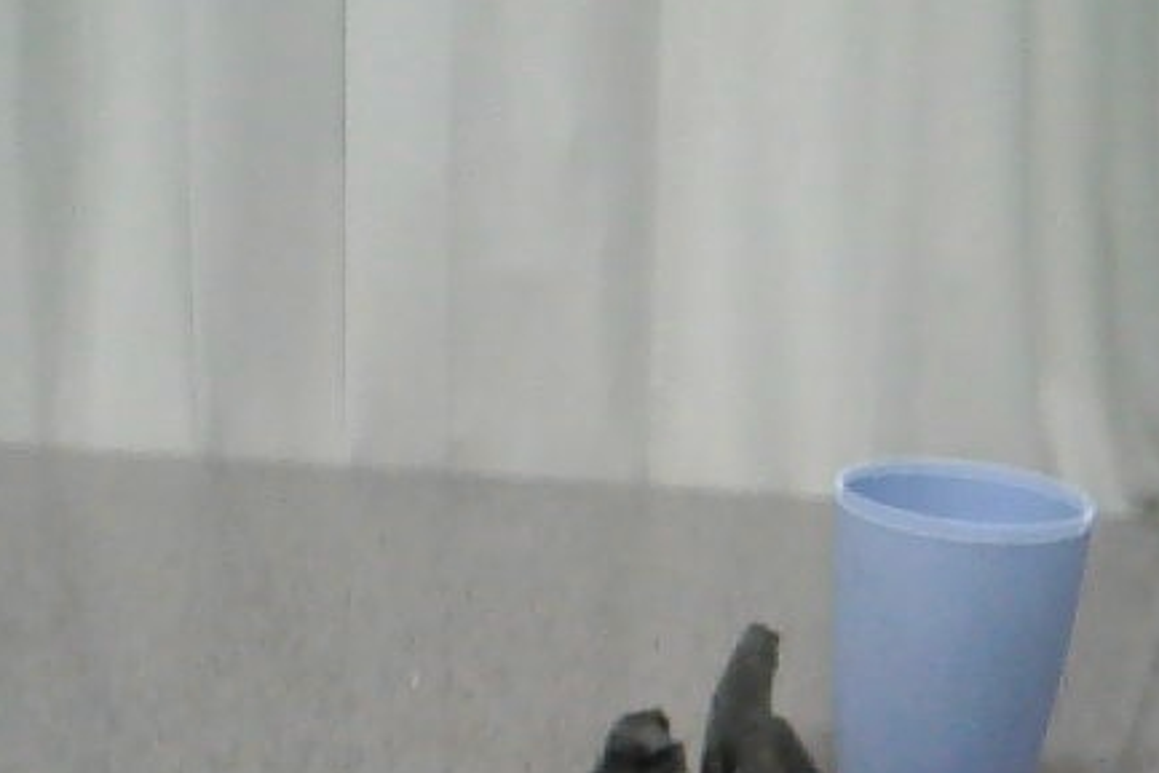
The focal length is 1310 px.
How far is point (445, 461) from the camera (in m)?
0.808
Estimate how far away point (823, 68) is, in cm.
74.6
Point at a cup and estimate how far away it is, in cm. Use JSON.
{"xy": [956, 555], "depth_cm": 36.5}
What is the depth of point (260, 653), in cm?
52.4
